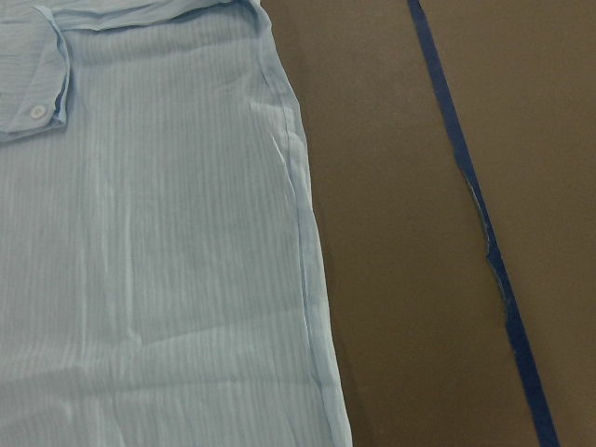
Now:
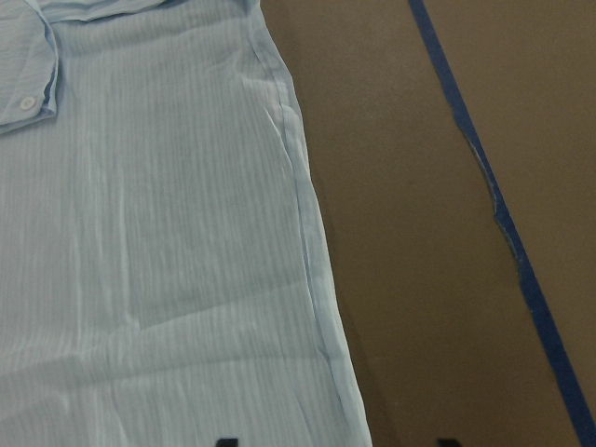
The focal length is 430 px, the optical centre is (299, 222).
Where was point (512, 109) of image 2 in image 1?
[511, 151]
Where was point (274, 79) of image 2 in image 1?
[281, 105]
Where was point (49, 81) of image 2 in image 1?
[60, 91]
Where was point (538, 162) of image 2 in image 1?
[532, 206]
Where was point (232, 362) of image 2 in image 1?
[229, 383]
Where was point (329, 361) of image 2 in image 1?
[320, 389]
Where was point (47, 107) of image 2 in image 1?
[58, 118]
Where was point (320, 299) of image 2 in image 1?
[316, 327]
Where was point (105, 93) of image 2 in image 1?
[115, 107]
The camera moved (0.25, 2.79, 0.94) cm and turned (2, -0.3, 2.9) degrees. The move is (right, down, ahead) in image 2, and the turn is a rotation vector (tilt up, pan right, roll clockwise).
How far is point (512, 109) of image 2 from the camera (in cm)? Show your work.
In image 1: (511, 151)
Lens distortion: small
With the camera's turn undone = (511, 151) rotated by (-2, 0.3, -2.9) degrees = (509, 156)
Parallax in y = 156 - 109 = 47 px
Pixels from centre = 156 - 222 = -66 px
Depth = (focal length · move down - pixels from centre · move ahead) / parallax = (430 · 2.79 - (-66) · 0.94) / 47 = (1199.7 - (-62.04)) / 47 = 1261.74 / 47 = 26.8 cm
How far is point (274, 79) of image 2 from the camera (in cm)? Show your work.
In image 1: (281, 105)
Lens distortion: small
With the camera's turn undone = (281, 105) rotated by (-2, 0.3, -2.9) degrees = (278, 122)
Parallax in y = 122 - 79 = 43 px
Pixels from centre = 122 - 222 = -100 px
Depth = (focal length · move down - pixels from centre · move ahead) / parallax = (430 · 2.79 - (-100) · 0.94) / 43 = (1199.7 - (-94)) / 43 = 1293.7 / 43 = 30.1 cm
